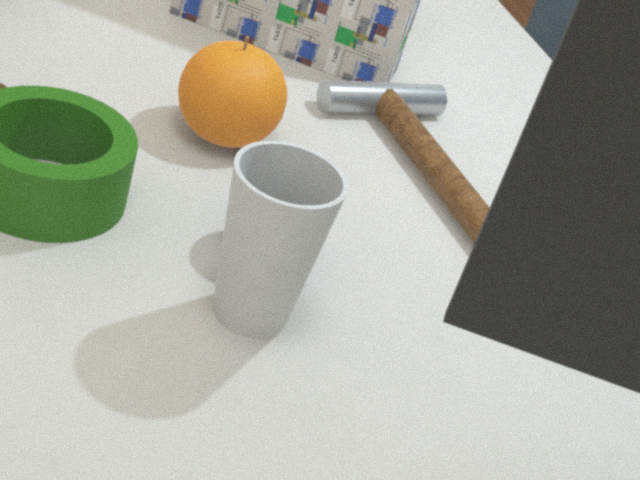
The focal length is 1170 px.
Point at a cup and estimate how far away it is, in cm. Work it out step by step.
Location: (273, 233)
Edges: (266, 337), (295, 144)
Apparent size = √((295 - 266)² + (337 - 144)²) = 195 px
Physical size ≈ 11.7 cm
Depth = focal length · physical size / apparent size = 1170 · 11.7 / 195 = 70.2 cm
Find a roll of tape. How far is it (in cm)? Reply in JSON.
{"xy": [59, 189], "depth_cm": 70.0}
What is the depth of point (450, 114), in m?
1.009
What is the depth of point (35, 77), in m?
0.876
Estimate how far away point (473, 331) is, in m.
0.547
